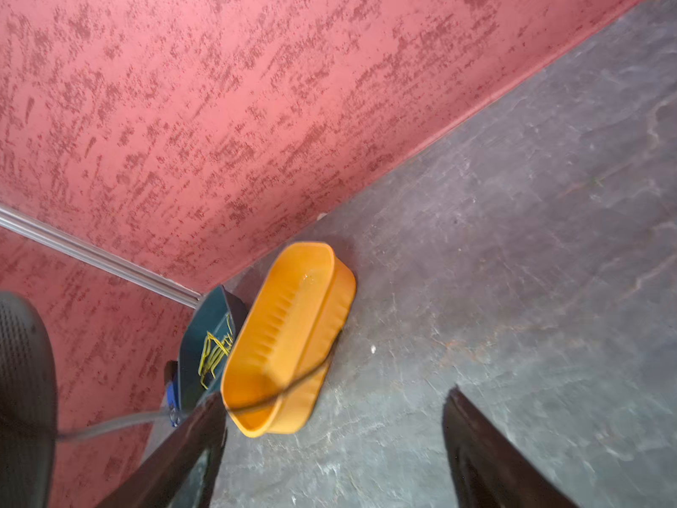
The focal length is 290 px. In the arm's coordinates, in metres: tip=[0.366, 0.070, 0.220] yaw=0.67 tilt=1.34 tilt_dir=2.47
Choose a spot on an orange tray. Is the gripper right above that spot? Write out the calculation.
Orange tray: pixel (289, 334)
Where the gripper would land: (531, 481)
Gap right in the picture ≈ -0.274 m
Gap up in the picture ≈ 0.207 m
Picture right, in the arm's axes = (cos(yaw), sin(yaw)) = (cos(0.67), sin(0.67)) = (0.784, 0.621)
Picture up, in the arm's axes = (-sin(yaw), cos(yaw)) = (-0.621, 0.784)
Move = gap right × picture right + gap up × picture up = -0.274 × (0.784, 0.621) + 0.207 × (-0.621, 0.784) = (-0.343, -0.008) m
New position = tip + move = (0.366, 0.070) + (-0.343, -0.008) = (0.023, 0.062) m
Distance to move = √((-0.343)² + (-0.008)²) = 0.343 m
Lined up (within 0.02 m)? 0.343 ≥ 0.02, so no
